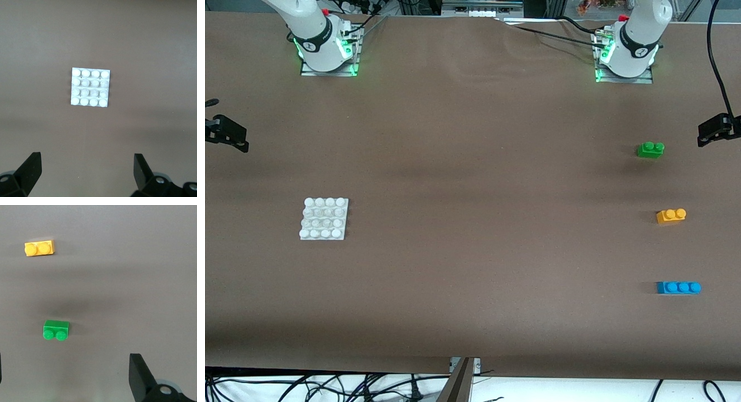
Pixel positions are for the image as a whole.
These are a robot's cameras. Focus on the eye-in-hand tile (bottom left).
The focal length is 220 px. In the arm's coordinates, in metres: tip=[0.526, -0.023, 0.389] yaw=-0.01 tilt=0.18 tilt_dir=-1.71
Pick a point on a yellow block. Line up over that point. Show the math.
Yellow block: pixel (39, 248)
Spot straight below the gripper: (79, 258)
Error right in the image ≈ -0.092 m
Error up in the image ≈ 0.032 m
Image right, in the arm's axes = (cos(yaw), sin(yaw)) = (cos(-0.01), sin(-0.01)) = (1.000, -0.010)
Image up, in the arm's axes = (-sin(yaw), cos(yaw)) = (0.010, 1.000)
Move = error right × image right + error up × image up = -0.092 × (1.000, -0.010) + 0.032 × (0.010, 1.000) = (-0.092, 0.033) m
Target = tip + move = (0.526, -0.023) + (-0.092, 0.033) = (0.434, 0.010) m
Distance to move = √((-0.092)² + 0.033²) = 0.098 m
Lined up before the move (within 0.02 m)? 0.098 ≥ 0.02, so no
